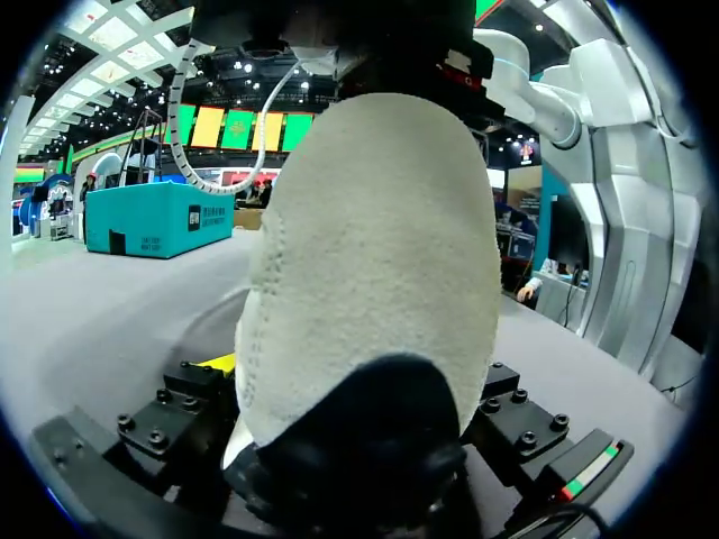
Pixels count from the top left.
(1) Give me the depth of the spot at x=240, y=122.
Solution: 162.2 inches
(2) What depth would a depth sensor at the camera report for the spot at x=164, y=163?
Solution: 149.1 inches
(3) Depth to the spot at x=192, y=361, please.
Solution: 4.9 inches
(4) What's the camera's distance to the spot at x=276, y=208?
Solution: 2.5 inches
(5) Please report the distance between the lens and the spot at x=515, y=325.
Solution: 9.4 inches
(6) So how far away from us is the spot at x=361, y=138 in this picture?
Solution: 2.6 inches
